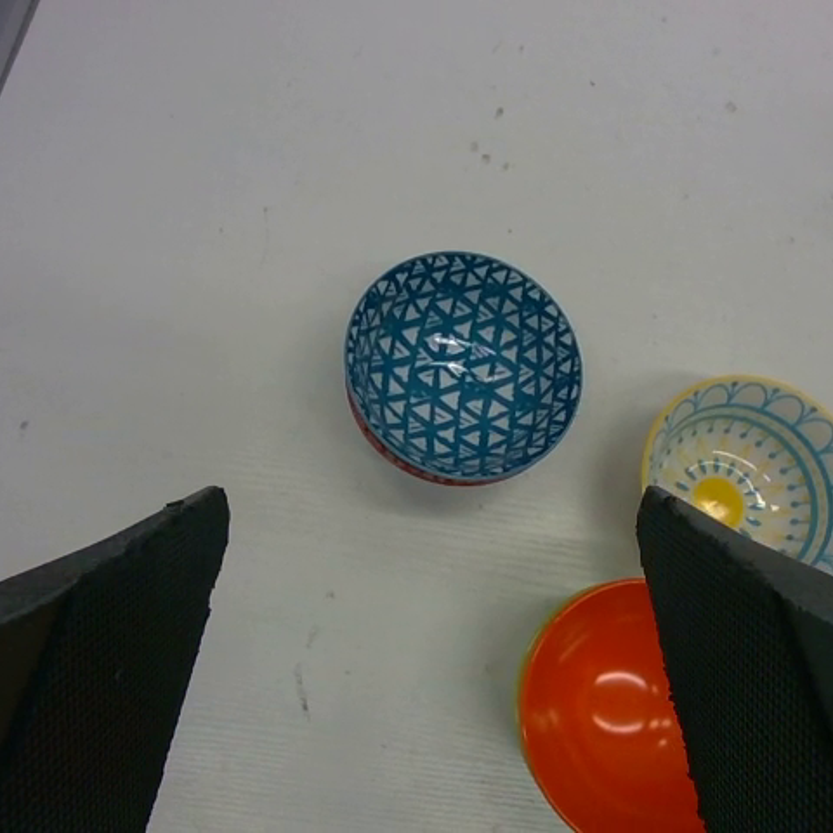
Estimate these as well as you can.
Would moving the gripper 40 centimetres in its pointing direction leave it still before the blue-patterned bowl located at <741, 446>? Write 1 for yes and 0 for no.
0
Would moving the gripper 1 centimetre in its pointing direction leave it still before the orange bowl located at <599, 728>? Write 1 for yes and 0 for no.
1
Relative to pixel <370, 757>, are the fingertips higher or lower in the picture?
Higher
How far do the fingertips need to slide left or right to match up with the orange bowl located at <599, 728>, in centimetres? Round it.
Right by 7 centimetres
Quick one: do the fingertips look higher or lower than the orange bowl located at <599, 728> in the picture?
Higher
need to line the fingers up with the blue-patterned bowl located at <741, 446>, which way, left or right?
Right
